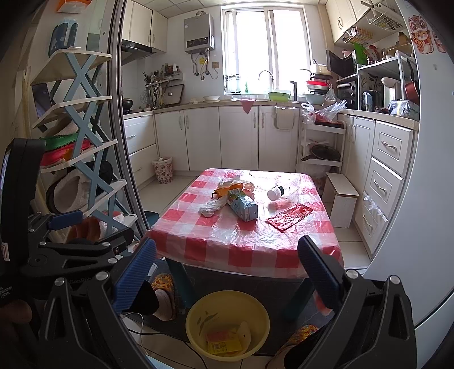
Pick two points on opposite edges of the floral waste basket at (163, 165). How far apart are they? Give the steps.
True size ≈ 19.3 cm
Edge pixels: (154, 171), (172, 169)
Apparent size = √((172 - 154)² + (171 - 169)²) = 18 px
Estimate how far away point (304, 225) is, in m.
0.442
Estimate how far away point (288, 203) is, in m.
0.552
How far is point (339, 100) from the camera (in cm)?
121.7
